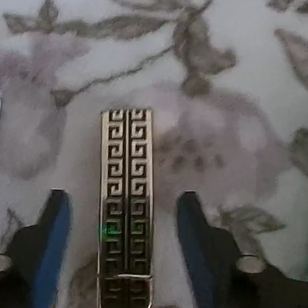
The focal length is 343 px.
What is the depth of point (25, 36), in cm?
16.7
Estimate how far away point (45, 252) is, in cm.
8.1
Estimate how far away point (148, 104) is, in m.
0.149
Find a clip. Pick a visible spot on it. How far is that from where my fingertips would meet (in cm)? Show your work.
Where the fingertips would meet: at (122, 203), depth ≈ 12.9 cm
Clip: at (126, 207), depth ≈ 11.6 cm
Forward = object depth − fingertip depth = 11.6 − 12.9 = -1.3 cm
Right of the fingertips ≈ 0.1 cm
Down from the fingertips ≈ -0.2 cm
Distance = √(forward² + right² + down²) = √((-1.3)² + 0.1² + (-0.2)²) = 1.3 cm
